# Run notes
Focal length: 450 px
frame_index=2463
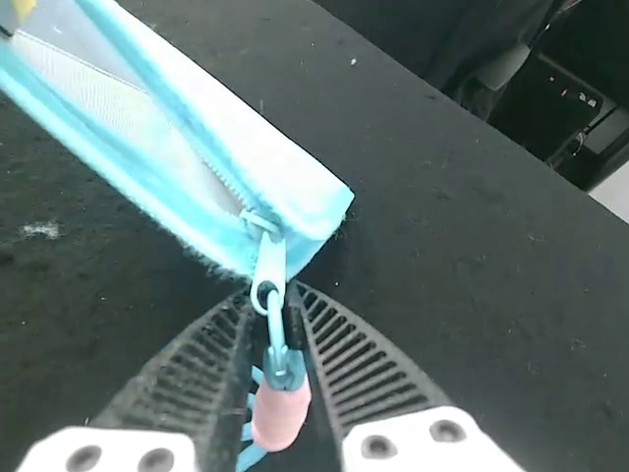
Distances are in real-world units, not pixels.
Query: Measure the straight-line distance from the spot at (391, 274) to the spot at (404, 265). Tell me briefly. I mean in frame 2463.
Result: That's roughly 1.4 cm.
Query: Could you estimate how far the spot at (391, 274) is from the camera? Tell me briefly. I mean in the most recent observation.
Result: It's roughly 28.7 cm from the lens.
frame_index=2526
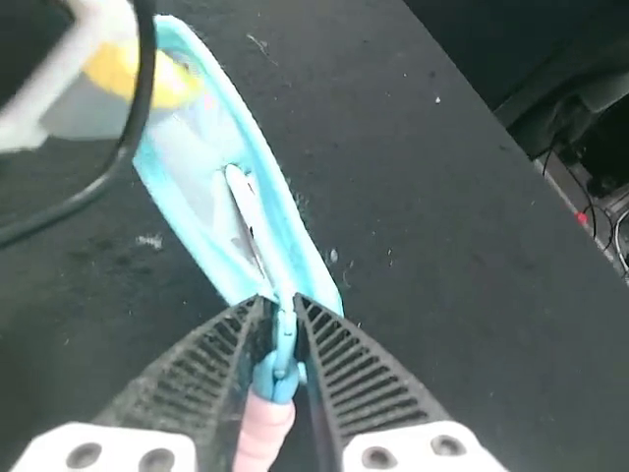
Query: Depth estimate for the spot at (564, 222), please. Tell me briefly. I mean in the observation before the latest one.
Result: Around 37.6 cm.
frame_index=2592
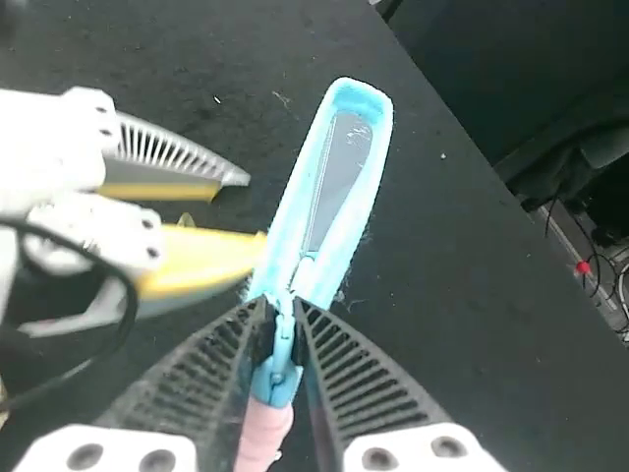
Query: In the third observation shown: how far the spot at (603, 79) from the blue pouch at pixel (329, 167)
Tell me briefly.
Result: About 60.2 cm.
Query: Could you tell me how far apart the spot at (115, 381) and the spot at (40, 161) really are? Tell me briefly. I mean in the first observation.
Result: Straight line: 13.9 cm.
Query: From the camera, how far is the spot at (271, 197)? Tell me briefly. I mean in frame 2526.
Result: Maybe 15.3 cm.
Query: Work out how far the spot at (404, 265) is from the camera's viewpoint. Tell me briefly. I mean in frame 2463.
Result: The camera is 29.5 cm from the spot at (404, 265).
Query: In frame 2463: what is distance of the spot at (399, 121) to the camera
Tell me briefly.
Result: The camera is 39.5 cm from the spot at (399, 121).
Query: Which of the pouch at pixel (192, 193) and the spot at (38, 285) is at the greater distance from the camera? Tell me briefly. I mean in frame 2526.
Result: The spot at (38, 285) sits farther back.
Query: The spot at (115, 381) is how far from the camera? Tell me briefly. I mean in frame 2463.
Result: 20.1 cm, roughly.
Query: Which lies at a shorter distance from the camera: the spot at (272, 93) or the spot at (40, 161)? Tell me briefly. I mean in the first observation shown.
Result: The spot at (40, 161), by the look of it.
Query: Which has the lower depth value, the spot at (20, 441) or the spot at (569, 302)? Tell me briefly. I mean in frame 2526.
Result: The spot at (20, 441) is closer to the camera.
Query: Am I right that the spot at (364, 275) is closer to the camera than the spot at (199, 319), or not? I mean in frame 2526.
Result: no
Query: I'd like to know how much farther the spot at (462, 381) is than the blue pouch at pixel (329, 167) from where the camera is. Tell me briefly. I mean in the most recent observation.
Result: Close to 20.9 cm.
